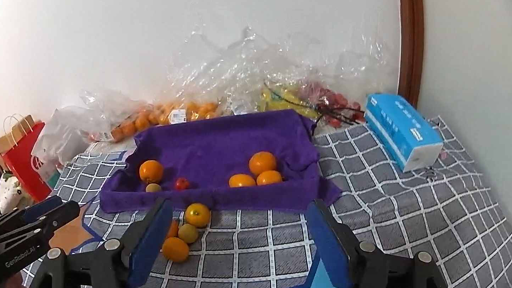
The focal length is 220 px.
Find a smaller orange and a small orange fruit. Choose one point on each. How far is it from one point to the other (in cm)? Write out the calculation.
Smaller orange: pixel (175, 249), depth ≈ 23.3 cm
Small orange fruit: pixel (263, 161), depth ≈ 32.5 cm
Offset in the image plane ≈ 15.2 cm
Depth offset = 32.5 - 23.3 = 9.2 cm
Total distance = √(offset in the image plane² + depth offset²) = √(15.2² + 9.2²) = 17.8 cm
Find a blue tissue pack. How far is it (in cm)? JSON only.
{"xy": [407, 137], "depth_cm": 26.2}
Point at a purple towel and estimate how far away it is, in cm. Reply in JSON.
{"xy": [202, 151], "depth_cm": 42.5}
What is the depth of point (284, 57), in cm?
42.2
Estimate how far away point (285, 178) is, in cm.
32.1
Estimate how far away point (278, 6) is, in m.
0.450
